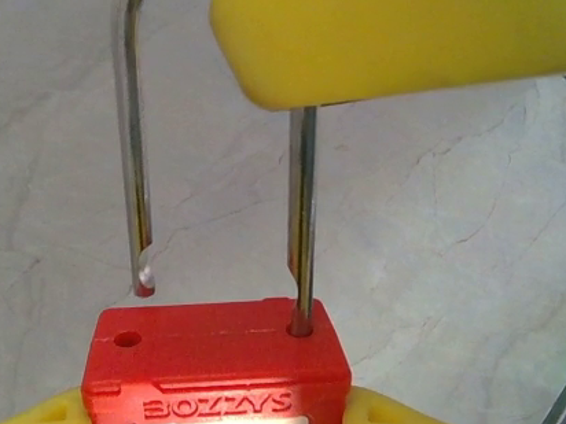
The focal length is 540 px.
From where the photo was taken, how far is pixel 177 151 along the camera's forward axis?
347 mm

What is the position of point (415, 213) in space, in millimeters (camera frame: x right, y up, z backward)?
(94, -1, -402)

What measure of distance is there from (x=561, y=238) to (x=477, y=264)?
91mm

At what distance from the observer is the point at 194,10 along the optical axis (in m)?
0.401

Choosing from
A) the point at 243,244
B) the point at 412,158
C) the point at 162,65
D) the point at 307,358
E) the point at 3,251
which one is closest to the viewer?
the point at 307,358

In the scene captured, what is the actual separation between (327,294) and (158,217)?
0.384ft

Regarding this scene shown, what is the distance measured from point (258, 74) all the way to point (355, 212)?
0.323 m

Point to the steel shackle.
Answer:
[135,96]

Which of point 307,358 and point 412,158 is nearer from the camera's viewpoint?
point 307,358

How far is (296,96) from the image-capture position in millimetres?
62

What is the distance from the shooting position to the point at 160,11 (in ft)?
1.274

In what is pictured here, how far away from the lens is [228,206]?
345 mm

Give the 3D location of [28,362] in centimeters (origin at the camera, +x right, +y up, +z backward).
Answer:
(-13.1, -7.8, -26.3)

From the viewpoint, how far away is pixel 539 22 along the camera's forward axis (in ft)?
0.147

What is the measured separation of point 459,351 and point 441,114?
19.2 centimetres

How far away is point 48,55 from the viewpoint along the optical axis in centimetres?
33.9

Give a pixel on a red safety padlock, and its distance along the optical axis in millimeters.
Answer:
(217,371), 76 millimeters

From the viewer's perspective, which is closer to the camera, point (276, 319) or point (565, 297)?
point (276, 319)

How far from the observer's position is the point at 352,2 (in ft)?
0.174
